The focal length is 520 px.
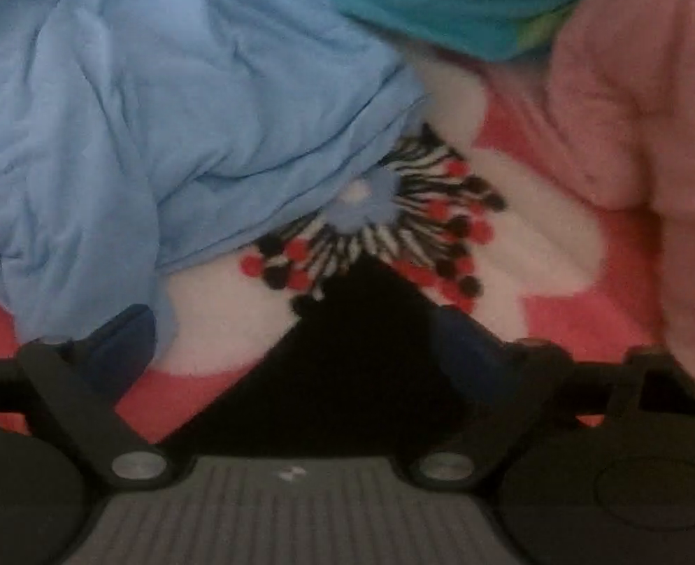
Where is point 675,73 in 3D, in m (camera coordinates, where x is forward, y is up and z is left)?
(0.156, 0.071, -0.126)

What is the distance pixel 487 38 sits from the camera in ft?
0.746

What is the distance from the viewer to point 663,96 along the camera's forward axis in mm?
172

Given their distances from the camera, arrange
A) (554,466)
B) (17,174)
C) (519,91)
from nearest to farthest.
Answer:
(554,466), (17,174), (519,91)

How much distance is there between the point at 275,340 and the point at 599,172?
18.0 centimetres

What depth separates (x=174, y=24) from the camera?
0.680ft

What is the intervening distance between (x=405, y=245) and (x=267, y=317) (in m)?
0.069

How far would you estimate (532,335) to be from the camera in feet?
0.730

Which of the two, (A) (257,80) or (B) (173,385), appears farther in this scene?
(A) (257,80)

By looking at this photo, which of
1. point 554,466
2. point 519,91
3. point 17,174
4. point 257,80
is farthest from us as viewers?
point 519,91

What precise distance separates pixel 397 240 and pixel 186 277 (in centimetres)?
9.2

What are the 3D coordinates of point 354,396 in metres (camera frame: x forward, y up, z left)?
(0.192, -0.043, -0.003)

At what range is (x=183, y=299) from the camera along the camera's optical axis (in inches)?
7.82

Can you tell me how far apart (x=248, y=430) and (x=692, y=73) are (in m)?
0.202

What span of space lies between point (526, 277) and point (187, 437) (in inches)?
6.27

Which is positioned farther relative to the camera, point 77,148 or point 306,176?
point 306,176

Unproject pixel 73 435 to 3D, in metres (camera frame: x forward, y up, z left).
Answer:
(0.063, -0.023, 0.037)

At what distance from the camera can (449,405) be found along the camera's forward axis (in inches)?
7.47

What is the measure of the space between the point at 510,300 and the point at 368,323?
6.8cm

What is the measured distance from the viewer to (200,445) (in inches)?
6.56

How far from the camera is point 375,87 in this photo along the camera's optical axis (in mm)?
235

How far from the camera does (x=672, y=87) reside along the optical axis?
0.163m

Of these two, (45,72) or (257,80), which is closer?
(45,72)
